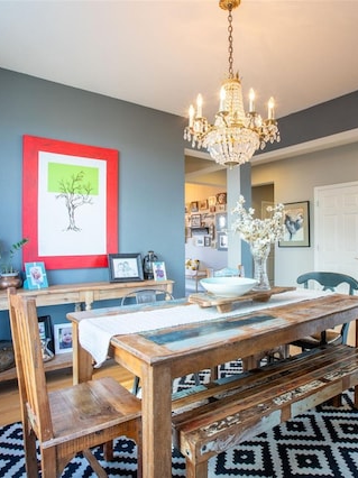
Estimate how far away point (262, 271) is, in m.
2.201
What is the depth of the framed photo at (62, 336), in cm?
296.5
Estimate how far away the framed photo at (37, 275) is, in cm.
284.4
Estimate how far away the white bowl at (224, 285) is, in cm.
197.7
